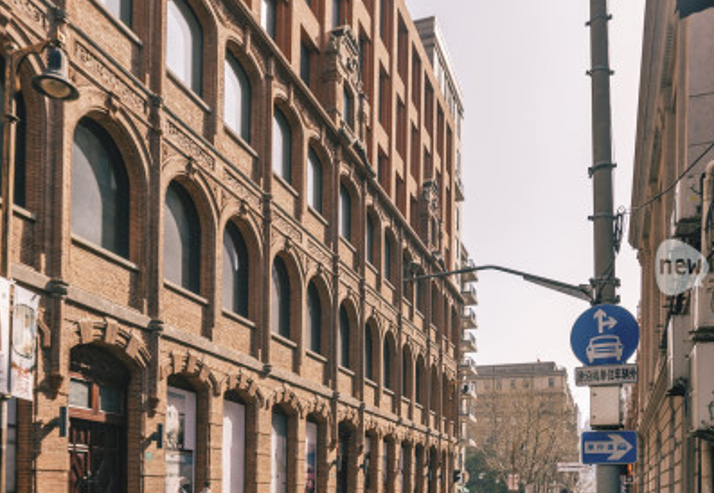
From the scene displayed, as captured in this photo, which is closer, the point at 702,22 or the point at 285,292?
the point at 702,22

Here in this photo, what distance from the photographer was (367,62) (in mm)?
44841

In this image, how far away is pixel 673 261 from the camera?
2113 centimetres

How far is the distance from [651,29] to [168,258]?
2063 cm

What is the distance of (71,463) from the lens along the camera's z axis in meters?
19.4

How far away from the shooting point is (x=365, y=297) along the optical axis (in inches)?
1647

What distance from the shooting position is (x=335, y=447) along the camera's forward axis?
36555mm

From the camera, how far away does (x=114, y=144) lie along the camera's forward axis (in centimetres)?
2196

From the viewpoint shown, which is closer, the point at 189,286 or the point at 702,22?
the point at 702,22

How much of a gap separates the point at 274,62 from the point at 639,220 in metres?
25.4

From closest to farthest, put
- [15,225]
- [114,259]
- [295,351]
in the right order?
[15,225], [114,259], [295,351]

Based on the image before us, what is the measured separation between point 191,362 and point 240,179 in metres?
6.30

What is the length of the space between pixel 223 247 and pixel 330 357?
10.0 metres

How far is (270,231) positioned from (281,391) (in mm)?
5132

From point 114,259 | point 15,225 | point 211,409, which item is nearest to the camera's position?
point 15,225

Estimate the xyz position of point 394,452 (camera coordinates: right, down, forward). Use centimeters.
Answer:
(181, 999, 4704)

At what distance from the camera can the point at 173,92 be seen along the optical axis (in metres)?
24.4

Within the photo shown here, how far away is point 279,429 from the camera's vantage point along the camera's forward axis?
3201 centimetres

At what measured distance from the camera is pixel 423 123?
2220 inches

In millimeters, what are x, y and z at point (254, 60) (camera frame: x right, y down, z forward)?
(-3135, -5660, 29720)

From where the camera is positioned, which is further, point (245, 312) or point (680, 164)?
point (245, 312)

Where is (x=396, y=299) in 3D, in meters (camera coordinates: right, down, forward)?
(1.94, 2.65, 48.29)

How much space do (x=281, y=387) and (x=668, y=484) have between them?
1208cm
